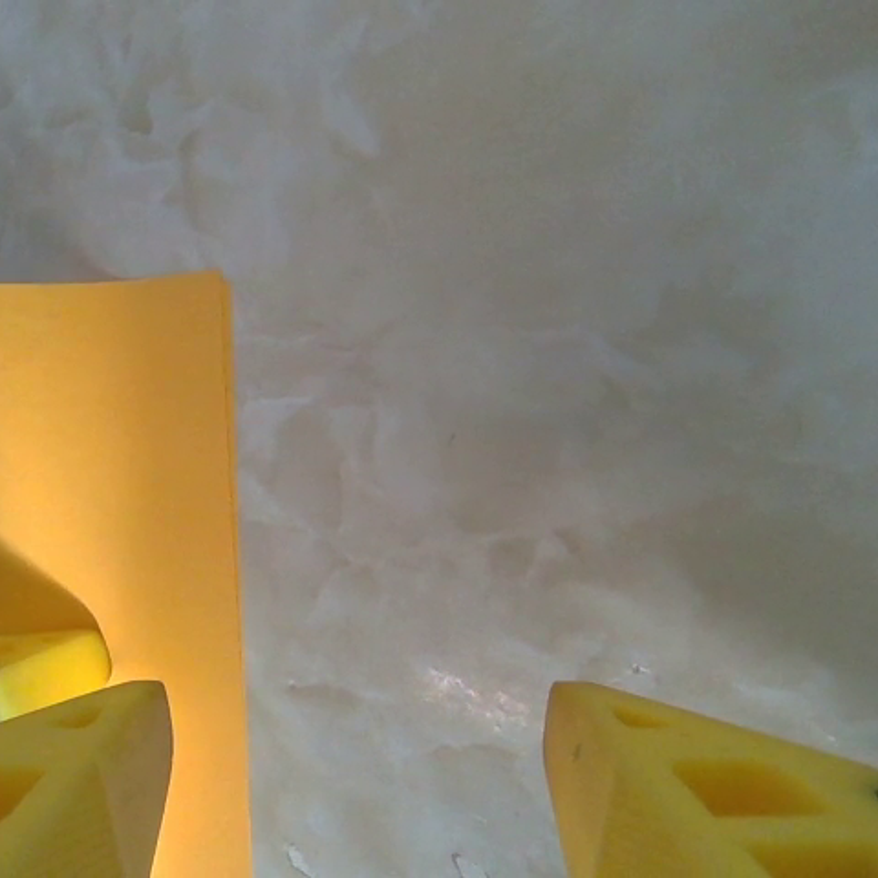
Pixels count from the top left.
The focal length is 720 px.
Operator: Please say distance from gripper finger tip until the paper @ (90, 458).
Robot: Looks like 12.4 cm.
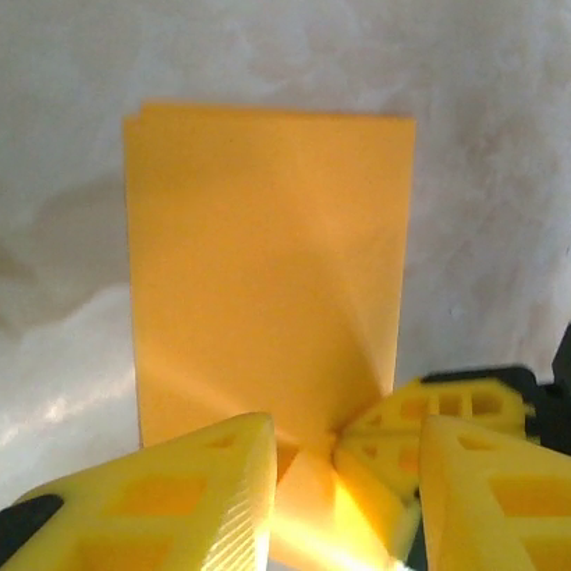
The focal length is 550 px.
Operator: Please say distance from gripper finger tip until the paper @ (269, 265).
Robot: Looks like 6.7 cm.
